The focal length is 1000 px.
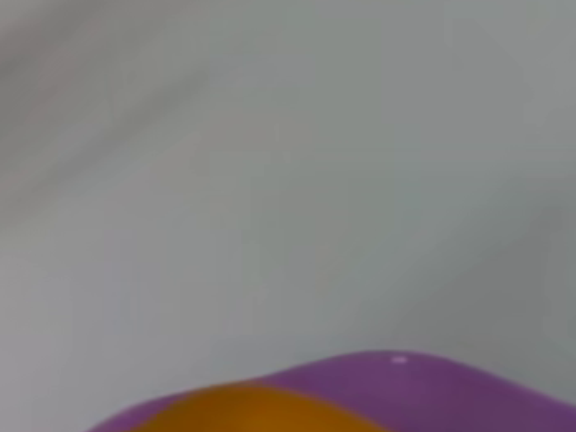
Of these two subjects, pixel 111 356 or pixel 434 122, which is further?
pixel 434 122

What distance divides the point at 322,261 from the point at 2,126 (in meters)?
0.141

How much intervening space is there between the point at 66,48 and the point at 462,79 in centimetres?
16.1

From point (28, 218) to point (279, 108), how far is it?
0.103 m

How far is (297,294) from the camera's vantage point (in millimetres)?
319

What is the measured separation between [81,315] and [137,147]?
0.078 metres

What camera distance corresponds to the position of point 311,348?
30.5 centimetres

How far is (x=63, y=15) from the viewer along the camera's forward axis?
1.394 feet

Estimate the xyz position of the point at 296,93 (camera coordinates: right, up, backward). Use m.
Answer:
(0.003, 0.047, -0.385)

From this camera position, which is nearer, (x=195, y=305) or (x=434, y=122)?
(x=195, y=305)

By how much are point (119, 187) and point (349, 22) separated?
12.5cm

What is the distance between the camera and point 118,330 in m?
0.312

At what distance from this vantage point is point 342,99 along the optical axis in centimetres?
38.1

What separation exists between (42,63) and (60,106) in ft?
0.095

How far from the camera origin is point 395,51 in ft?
1.308

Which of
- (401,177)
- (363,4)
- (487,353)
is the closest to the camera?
(487,353)

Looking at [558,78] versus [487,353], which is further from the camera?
[558,78]

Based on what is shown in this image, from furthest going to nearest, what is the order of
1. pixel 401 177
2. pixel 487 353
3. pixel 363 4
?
pixel 363 4 > pixel 401 177 > pixel 487 353

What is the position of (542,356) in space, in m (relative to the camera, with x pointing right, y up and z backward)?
(0.074, -0.041, -0.299)

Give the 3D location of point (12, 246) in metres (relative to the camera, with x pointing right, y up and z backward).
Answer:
(-0.094, -0.011, -0.338)

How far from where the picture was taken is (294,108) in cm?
37.9

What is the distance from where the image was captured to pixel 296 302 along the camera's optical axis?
31.7 centimetres

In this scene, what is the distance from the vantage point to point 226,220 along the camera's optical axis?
342mm
